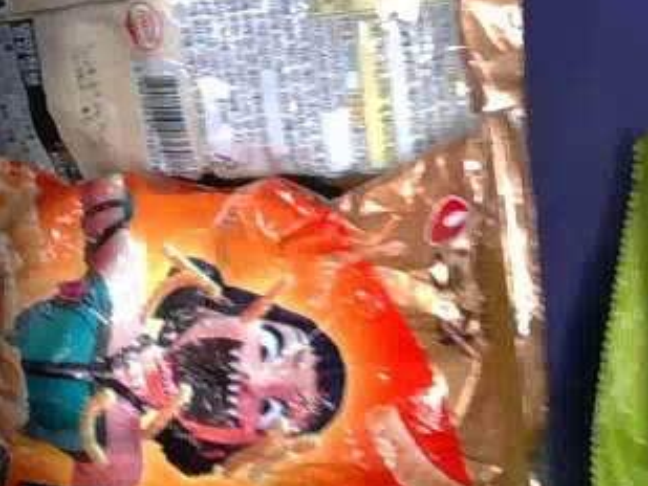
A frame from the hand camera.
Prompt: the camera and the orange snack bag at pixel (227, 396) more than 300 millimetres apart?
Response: No.

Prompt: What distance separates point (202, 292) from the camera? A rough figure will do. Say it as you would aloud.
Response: Two hundred thirty-seven millimetres.

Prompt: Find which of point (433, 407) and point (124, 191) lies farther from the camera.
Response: Point (124, 191).

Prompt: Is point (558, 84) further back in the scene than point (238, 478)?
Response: Yes.

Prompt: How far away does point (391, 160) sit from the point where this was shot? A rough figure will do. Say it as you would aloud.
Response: Two hundred fifty-six millimetres.

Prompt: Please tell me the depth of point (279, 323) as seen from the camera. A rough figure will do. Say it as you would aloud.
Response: Two hundred thirty-two millimetres.

